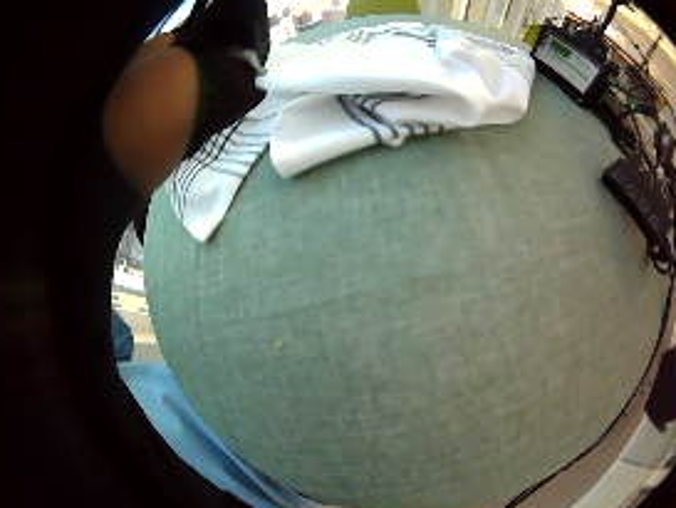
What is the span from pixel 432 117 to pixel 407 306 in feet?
0.378

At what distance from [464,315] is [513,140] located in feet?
0.483

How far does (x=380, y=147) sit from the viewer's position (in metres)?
0.120

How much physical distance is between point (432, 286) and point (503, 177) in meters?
0.092

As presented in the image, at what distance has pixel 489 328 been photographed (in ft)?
0.257

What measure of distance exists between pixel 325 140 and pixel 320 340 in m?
0.112

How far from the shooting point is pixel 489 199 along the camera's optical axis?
3.73 inches

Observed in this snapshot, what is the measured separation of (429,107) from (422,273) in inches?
4.07

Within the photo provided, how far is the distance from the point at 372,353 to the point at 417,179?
0.099 m

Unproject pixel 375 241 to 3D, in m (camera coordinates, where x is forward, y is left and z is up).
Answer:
(0.104, -0.019, 0.006)

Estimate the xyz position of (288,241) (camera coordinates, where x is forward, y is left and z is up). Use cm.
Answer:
(11.5, 2.8, 0.7)

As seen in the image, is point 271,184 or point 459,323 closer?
point 459,323

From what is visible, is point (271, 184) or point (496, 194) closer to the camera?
point (496, 194)

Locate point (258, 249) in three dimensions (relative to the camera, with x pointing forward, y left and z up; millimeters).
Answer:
(118, 48, 2)

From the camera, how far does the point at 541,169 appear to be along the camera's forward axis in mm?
88

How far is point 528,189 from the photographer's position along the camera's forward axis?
88mm

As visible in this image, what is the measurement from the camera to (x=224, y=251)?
0.124m

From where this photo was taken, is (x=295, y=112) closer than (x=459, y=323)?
No

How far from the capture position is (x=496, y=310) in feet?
0.260

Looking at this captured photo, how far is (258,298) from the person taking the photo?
0.359ft

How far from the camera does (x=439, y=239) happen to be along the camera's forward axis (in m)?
0.096
